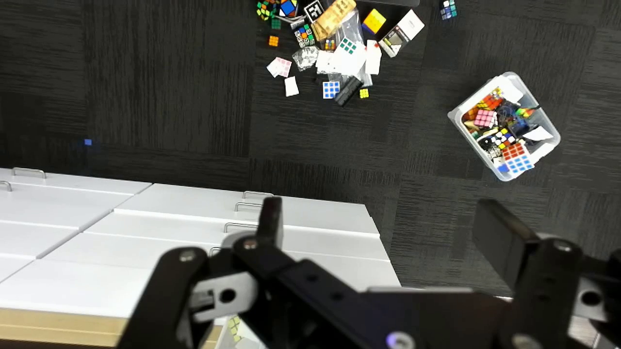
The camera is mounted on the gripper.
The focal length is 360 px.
<question>camera to point (106, 256) distance pls
1: 0.79m 2: 0.50m</question>
<answer>1</answer>
<question>camera to point (591, 171) distance pls
1: 1.48m 2: 0.92m</question>
<answer>1</answer>
<question>camera to point (423, 248) distance pls
1: 1.56m 2: 2.58m 3: 0.94m 4: 4.28m</question>
<answer>1</answer>
<question>camera to point (554, 53) distance pls
1: 1.35m 2: 5.40m 3: 2.14m 4: 3.40m</question>
<answer>1</answer>
<question>camera to point (363, 321) distance pls
1: 0.49m 2: 0.26m 3: 0.14m 4: 0.07m</question>
<answer>4</answer>
<question>camera to point (388, 145) distance pls
1: 2.40m 2: 1.44m</question>
<answer>2</answer>
